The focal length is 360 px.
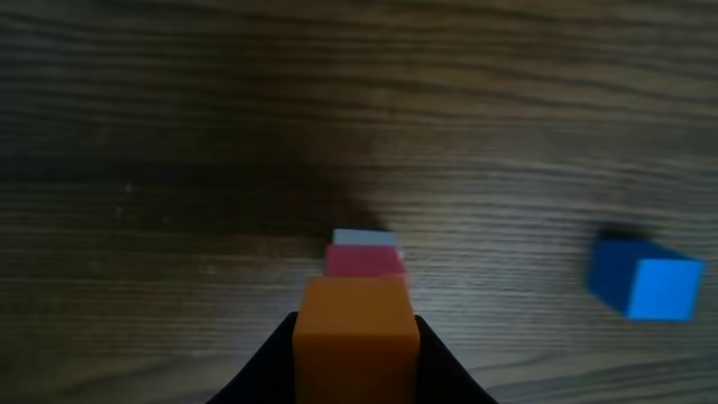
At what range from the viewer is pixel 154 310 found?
164 millimetres

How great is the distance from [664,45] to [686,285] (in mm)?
100

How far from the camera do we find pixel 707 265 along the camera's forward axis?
0.566 ft

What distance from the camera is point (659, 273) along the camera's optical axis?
0.143 metres

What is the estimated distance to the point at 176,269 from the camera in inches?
6.35

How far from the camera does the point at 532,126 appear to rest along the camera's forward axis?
6.14 inches

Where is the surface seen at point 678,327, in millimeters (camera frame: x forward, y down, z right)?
(178, 61, 162)

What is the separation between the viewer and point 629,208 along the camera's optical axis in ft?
0.542

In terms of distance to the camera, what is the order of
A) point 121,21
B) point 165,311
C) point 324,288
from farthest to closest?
point 165,311
point 121,21
point 324,288

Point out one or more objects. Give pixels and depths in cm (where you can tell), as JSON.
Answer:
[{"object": "pale cube", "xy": [365, 237]}, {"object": "red cube", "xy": [365, 259], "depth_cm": 11.9}]

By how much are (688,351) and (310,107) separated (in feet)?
0.724

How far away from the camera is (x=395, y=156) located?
15.6 cm

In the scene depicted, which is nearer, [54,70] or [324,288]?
[324,288]

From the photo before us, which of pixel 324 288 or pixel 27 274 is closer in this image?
pixel 324 288

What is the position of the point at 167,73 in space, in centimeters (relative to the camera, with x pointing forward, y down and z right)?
(14.6, -5.2, -7.4)

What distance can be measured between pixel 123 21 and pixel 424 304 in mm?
174

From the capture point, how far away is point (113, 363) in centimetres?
16.9

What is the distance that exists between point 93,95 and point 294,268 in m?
0.109
